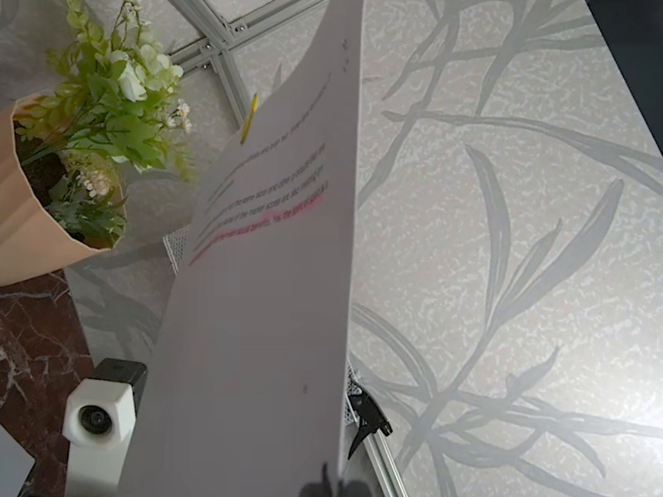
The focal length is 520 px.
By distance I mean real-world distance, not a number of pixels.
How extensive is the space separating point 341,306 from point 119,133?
1.984 ft

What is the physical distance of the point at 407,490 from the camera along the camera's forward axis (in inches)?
33.07

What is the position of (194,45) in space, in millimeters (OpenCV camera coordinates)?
(-236, -329, 876)

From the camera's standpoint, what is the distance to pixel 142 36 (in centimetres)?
64.2

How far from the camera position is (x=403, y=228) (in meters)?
0.850

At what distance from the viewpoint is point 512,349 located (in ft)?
2.692

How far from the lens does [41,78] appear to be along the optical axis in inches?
31.43

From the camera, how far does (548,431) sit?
0.811m

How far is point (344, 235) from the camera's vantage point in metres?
0.111

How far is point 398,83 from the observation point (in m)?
0.853

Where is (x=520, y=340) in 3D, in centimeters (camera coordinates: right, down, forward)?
(29.5, 13.2, 81.8)

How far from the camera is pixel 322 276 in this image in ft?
0.372

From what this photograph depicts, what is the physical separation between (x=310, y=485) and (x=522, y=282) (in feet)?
2.571

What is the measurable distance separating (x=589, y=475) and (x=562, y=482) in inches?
1.62

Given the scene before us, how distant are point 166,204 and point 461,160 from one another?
509mm

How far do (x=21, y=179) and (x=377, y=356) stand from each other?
555 mm

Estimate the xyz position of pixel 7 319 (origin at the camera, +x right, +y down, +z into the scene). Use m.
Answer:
(-0.436, 0.086, 0.711)

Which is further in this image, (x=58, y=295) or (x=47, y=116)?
(x=58, y=295)

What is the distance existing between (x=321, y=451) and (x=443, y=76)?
82.5 cm

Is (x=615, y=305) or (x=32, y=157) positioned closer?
(x=32, y=157)
